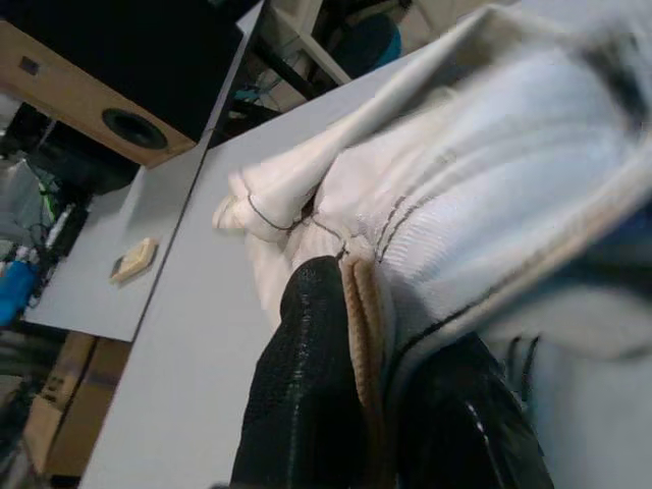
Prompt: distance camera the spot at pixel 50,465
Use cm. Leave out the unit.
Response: 101.6

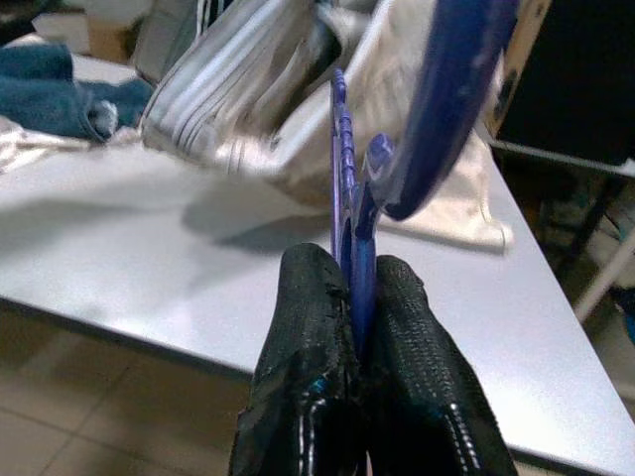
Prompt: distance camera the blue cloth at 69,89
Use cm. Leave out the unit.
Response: 54.0

